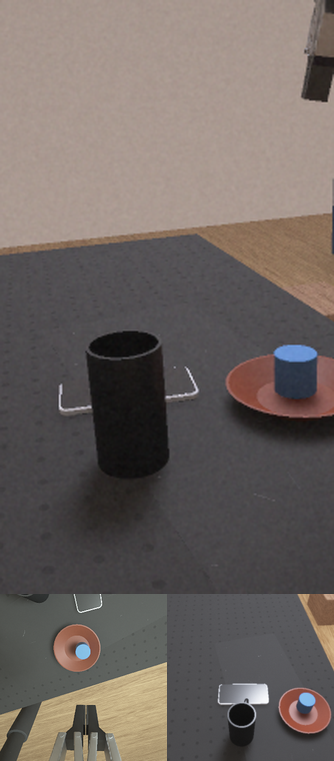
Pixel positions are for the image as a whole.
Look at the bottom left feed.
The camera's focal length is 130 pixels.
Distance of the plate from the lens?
Around 16.3 inches.
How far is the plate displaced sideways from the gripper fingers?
Left 2.2 inches.
